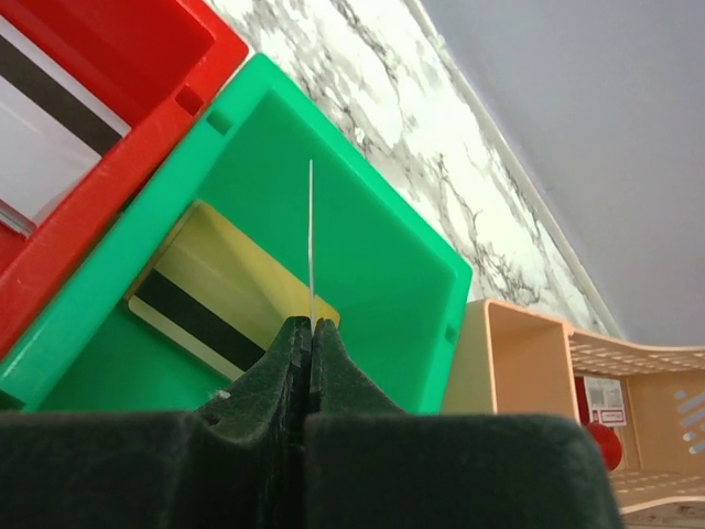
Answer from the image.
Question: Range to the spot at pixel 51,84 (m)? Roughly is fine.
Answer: approximately 0.17 metres

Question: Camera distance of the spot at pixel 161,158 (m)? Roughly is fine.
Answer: approximately 0.12 metres

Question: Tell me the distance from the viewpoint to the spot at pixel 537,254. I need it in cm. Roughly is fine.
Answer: approximately 42 centimetres

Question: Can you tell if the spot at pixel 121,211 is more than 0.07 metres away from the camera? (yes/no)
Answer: yes

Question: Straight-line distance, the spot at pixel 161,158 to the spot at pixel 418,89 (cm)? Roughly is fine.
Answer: approximately 28 centimetres

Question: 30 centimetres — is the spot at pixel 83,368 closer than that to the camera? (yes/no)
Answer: yes

